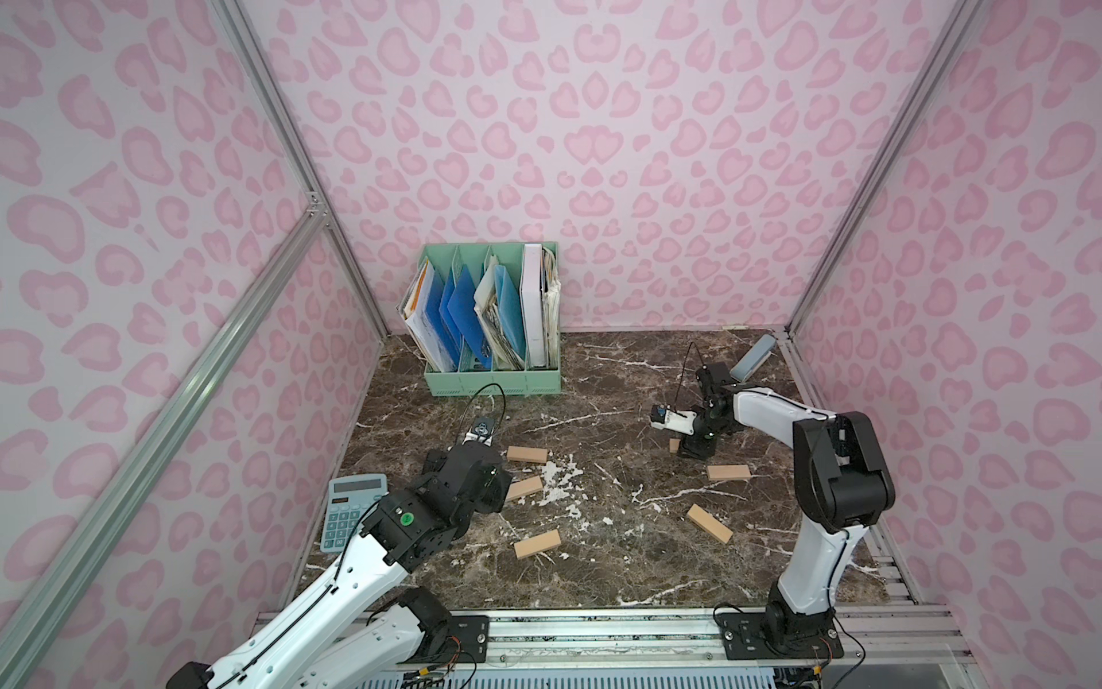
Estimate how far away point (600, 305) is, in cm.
121.6
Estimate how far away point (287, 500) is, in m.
0.869
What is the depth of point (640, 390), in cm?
110.1
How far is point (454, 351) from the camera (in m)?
1.067
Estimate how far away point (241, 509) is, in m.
0.758
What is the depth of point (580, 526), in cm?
88.3
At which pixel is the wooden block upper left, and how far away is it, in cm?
(531, 455), 98.6 cm
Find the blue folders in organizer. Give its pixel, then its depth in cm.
(456, 317), 100.8 cm
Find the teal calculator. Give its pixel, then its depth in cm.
(344, 492), 90.3 cm
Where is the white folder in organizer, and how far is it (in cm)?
(532, 301), 96.1 cm
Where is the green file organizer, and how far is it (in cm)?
(478, 318), 97.3 cm
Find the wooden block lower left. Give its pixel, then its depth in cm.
(550, 540), 85.8 cm
